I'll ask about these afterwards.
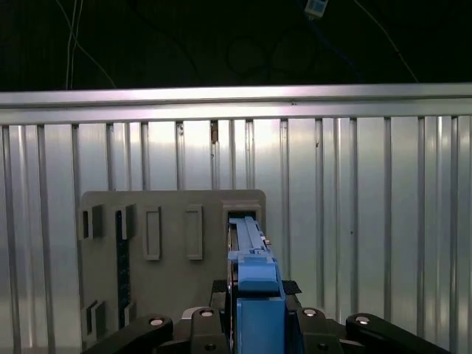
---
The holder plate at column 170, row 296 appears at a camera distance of 0.332 m.
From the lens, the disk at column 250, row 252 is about 0.159 m away.
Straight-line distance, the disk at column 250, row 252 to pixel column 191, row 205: 0.172 m.
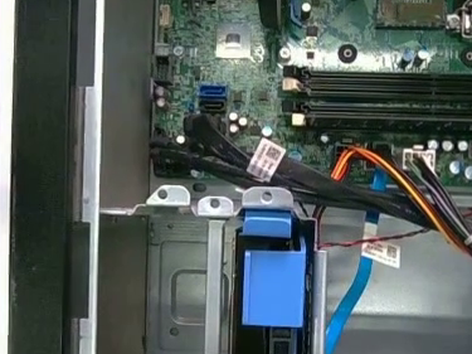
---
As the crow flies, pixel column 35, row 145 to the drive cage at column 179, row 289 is 0.185 m.
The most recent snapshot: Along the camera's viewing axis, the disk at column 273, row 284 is 0.170 m out.
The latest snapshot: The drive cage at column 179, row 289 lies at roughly 0.326 m from the camera.
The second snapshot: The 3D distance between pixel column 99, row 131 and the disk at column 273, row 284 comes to 0.078 m.
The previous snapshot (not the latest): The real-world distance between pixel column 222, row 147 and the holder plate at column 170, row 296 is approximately 0.180 m.
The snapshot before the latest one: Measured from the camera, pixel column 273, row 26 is 1.146 m away.
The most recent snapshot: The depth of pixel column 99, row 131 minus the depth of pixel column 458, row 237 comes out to -0.079 m.
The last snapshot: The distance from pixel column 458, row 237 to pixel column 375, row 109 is 0.092 m.
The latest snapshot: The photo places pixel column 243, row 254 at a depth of 0.173 m.
